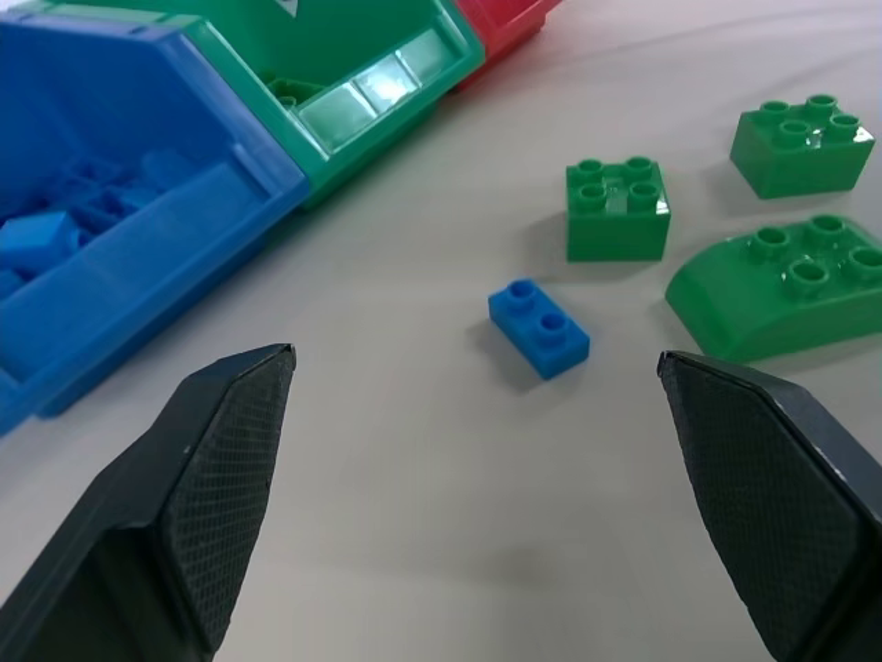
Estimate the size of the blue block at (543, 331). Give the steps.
Actual size ≈ 3.0 cm
Edges: (505, 288), (573, 366)
Apparent size = √((573 - 505)² + (366 - 288)²) = 103 px
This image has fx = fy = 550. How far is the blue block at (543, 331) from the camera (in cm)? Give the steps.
Depth = focal length × actual size / apparent size = 550 × 3.0 / 103 = 16.0 cm
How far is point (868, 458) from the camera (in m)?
0.06
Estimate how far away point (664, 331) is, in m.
0.16
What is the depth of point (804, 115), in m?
0.19
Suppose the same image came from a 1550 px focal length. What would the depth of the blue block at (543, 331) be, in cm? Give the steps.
Depth = focal length × actual size / apparent size = 1550 × 3.0 / 103 = 45.1 cm
